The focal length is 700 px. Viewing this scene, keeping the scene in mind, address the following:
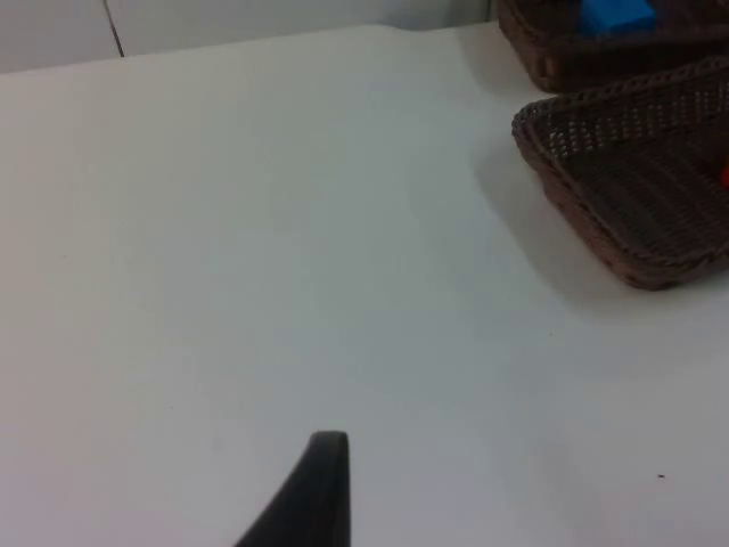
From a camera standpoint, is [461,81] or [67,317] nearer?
[67,317]

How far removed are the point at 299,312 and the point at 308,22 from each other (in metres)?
0.375

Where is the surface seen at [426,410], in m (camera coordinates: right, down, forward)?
(0.037, 0.080, 0.449)

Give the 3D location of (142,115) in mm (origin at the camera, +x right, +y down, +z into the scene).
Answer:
(-212, -160, 658)

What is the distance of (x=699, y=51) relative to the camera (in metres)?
0.626

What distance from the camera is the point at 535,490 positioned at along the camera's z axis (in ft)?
1.357

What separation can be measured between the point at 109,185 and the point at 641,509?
473 millimetres

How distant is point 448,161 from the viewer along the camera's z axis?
1.999 ft

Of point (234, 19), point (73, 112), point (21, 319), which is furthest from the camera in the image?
point (234, 19)

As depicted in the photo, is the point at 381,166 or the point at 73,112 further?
the point at 73,112

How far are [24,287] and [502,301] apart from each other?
0.352m

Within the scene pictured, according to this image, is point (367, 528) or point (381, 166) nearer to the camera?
point (367, 528)

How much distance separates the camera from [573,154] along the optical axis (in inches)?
22.65

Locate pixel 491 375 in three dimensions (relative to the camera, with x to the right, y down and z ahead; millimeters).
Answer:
(81, 59, 466)

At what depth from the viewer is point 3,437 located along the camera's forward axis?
1.448 ft

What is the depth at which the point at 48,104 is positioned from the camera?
0.671 m

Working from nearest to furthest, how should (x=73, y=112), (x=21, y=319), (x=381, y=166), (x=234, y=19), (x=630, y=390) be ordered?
(x=630, y=390) < (x=21, y=319) < (x=381, y=166) < (x=73, y=112) < (x=234, y=19)

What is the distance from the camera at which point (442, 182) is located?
59.1 cm

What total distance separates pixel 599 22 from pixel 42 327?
529 mm

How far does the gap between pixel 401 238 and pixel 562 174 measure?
13.0 cm

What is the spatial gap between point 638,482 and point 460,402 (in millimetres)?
113

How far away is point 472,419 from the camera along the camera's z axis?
444 millimetres

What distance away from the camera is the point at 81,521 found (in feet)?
1.331
